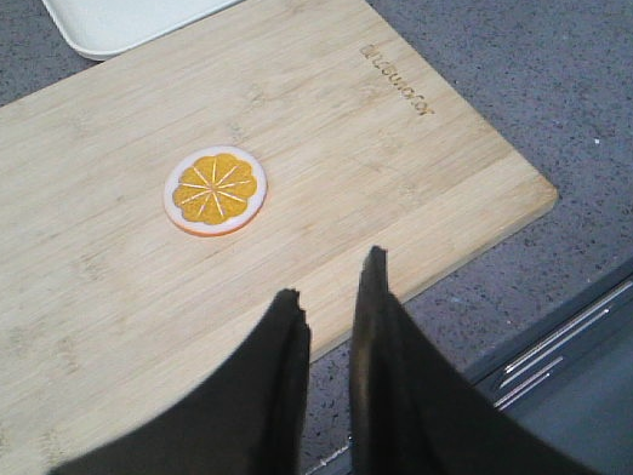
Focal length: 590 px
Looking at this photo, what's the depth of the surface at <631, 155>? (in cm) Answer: 33.7 cm
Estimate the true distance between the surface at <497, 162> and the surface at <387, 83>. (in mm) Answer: 88 mm
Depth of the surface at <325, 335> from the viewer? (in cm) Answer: 29.6 cm
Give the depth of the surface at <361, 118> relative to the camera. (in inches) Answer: 14.1 in
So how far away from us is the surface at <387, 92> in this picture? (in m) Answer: 0.368 m
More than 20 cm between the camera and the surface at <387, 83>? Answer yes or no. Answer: Yes
